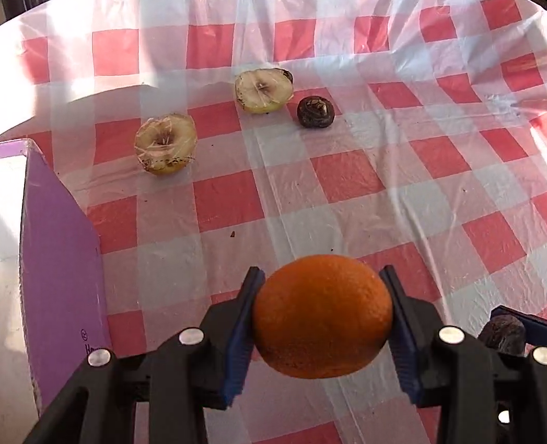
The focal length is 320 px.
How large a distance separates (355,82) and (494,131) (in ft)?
0.649

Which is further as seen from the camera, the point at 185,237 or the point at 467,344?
the point at 185,237

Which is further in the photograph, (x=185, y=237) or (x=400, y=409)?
(x=185, y=237)

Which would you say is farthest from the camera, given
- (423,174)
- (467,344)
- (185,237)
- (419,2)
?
(419,2)

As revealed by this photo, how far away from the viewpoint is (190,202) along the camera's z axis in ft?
0.930

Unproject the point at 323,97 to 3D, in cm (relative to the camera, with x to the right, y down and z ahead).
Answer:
(5.7, -14.8, 36.1)

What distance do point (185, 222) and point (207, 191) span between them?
37 millimetres

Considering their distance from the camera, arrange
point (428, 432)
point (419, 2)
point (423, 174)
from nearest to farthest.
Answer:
point (428, 432), point (423, 174), point (419, 2)

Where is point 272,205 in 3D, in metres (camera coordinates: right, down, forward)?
(-0.001, -0.015, 0.280)

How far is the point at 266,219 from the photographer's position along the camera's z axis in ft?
0.894

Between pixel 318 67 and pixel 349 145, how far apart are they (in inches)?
5.66

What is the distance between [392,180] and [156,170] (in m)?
0.219

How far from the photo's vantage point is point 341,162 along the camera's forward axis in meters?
0.305

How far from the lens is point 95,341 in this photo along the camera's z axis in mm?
179

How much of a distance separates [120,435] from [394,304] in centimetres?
8.6

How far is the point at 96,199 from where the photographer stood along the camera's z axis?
0.288m

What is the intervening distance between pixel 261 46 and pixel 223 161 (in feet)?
0.530

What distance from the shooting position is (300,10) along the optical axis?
328mm

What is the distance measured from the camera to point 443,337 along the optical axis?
2.86 inches

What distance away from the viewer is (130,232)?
267mm

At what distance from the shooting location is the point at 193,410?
6.0 cm

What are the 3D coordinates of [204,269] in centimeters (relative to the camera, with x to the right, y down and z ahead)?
(-5.5, 3.7, 24.9)

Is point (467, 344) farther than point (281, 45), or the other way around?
point (281, 45)
